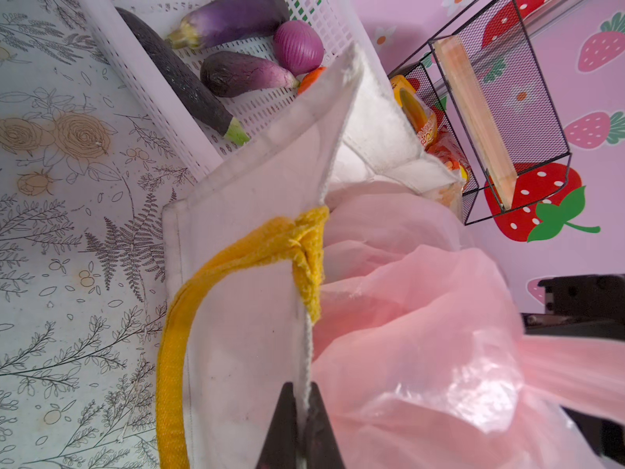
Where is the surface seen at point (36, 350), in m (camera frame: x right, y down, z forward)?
(-0.206, 0.081, 0.181)

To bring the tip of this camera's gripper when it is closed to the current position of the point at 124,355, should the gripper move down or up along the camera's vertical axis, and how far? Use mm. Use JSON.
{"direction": "down", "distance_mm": 42}

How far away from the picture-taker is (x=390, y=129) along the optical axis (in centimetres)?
14.4

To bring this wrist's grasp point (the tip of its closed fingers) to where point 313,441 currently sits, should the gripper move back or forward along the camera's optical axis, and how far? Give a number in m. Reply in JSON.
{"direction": "back", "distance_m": 0.027}

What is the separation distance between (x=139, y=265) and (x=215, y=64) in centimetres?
21.8

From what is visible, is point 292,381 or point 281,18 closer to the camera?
point 292,381

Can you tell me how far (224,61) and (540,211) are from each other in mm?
700

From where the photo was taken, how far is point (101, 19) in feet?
0.63

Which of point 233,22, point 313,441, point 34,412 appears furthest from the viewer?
point 233,22

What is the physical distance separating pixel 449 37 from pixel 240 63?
1.244 ft

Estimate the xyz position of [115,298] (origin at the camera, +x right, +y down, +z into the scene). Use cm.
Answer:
(-17.3, 5.3, 22.0)

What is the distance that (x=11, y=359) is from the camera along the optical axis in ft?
0.57

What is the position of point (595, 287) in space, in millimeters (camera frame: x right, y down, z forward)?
(155, 27, 150)

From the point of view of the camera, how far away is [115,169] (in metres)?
0.24

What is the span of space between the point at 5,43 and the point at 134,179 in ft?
0.45

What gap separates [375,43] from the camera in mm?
574

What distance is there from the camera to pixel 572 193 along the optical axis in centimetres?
57.8

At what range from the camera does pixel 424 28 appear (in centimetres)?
57.4

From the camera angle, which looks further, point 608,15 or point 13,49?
point 608,15

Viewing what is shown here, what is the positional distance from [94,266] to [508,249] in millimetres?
796

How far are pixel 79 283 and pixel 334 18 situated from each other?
0.42 metres

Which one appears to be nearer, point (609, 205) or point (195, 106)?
point (195, 106)

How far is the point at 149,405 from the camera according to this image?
216 mm

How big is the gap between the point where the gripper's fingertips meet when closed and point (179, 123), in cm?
19.8

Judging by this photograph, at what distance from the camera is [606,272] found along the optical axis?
1.776ft

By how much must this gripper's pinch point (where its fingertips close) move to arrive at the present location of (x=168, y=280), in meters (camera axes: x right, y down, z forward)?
(-0.134, -0.013, 0.151)

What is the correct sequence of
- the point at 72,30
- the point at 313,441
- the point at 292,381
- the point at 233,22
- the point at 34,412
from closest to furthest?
the point at 313,441, the point at 292,381, the point at 34,412, the point at 72,30, the point at 233,22
